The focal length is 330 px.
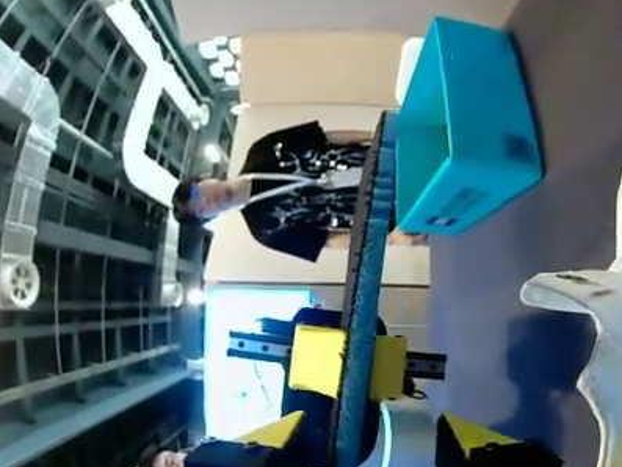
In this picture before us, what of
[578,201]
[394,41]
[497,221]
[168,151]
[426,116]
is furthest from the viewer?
[168,151]

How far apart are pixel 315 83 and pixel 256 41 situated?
1.948 ft

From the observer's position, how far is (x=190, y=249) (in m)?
6.324

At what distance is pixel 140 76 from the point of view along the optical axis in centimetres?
434.4

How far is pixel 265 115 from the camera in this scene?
258.2cm

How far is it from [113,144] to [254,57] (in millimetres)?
3365

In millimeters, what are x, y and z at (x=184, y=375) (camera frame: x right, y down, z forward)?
(-2486, 2493, 5470)

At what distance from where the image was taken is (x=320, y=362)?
11.9 cm

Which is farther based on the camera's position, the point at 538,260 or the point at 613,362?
the point at 538,260

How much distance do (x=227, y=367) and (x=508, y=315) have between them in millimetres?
1698

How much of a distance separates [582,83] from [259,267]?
1957 mm

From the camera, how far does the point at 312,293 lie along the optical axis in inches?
77.20

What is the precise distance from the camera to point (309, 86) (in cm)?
240.7

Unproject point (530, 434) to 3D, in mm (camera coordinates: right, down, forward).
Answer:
(296, 271, 316)

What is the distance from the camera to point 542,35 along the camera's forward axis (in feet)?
1.102

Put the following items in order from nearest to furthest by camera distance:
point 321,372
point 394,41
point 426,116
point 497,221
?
point 321,372 → point 497,221 → point 426,116 → point 394,41

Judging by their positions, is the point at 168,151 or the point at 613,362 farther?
the point at 168,151

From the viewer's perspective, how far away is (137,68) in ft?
14.442

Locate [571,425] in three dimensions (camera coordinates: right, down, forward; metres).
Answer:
(0.291, 0.210, 0.239)

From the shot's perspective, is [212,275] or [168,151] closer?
[212,275]

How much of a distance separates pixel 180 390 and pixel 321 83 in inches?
226.32

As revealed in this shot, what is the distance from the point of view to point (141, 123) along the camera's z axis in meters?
4.419

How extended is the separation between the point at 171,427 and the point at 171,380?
103.3cm
